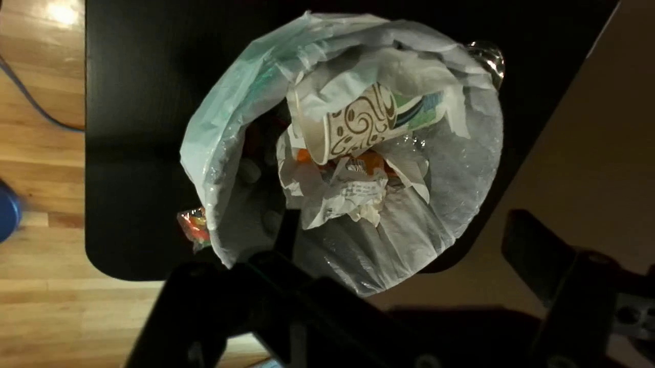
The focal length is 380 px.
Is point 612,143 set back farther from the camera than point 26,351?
no

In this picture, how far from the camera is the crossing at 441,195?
crossing not visible

